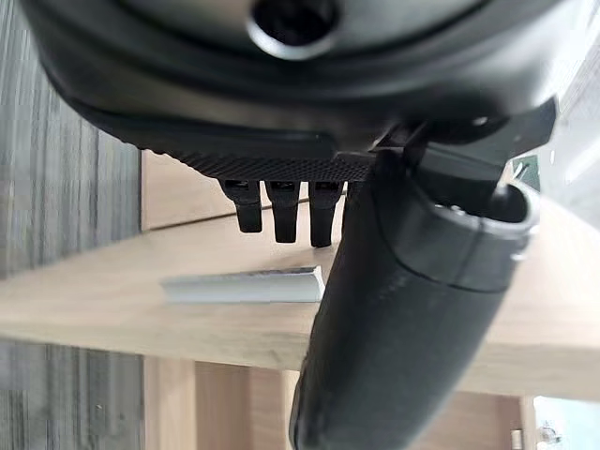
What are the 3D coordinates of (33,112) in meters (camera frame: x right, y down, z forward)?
(-0.603, -0.265, 0.608)

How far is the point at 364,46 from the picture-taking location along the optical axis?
0.043 metres

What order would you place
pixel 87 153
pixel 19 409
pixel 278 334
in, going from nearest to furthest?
pixel 278 334 → pixel 19 409 → pixel 87 153

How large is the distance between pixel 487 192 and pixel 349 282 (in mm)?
32

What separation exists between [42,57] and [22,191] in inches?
30.11

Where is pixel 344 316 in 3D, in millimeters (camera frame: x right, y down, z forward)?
(7, 18, 65)

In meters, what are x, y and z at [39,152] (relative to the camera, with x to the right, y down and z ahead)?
(-0.591, -0.181, 0.613)

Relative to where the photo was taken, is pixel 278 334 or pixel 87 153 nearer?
pixel 278 334

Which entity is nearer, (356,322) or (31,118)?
(356,322)

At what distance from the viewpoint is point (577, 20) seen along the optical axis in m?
0.038

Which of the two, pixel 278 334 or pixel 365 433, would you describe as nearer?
pixel 365 433

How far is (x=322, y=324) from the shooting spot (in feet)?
0.237

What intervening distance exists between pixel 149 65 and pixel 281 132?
2.4 cm

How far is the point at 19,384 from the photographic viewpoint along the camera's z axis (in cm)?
54.3

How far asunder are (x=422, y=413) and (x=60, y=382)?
2.710ft

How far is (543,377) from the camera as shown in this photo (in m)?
0.075

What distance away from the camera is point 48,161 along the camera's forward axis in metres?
0.627

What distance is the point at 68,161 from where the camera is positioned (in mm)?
667

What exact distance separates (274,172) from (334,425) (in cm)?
6.8

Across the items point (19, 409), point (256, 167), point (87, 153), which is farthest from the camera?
point (87, 153)

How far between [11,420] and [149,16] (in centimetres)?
82.4

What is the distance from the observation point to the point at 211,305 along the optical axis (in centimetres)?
14.1

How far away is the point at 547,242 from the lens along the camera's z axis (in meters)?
0.147
